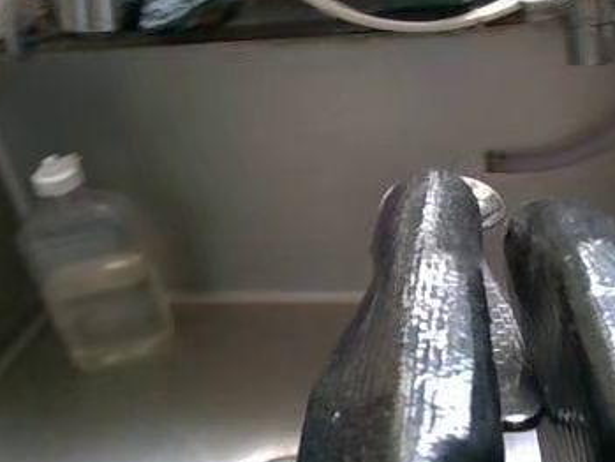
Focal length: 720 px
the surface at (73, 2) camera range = 30.9 centimeters
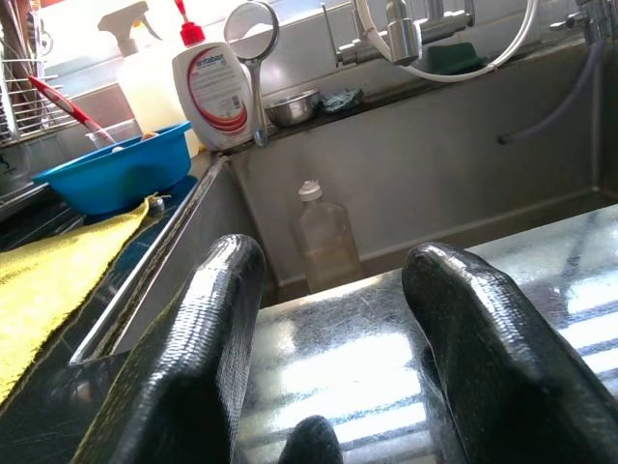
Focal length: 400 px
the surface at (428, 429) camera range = 8.5 centimeters
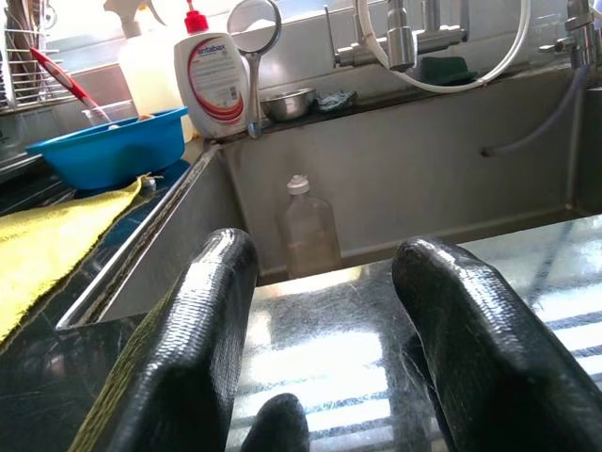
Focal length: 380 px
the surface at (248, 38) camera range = 54.0 centimeters
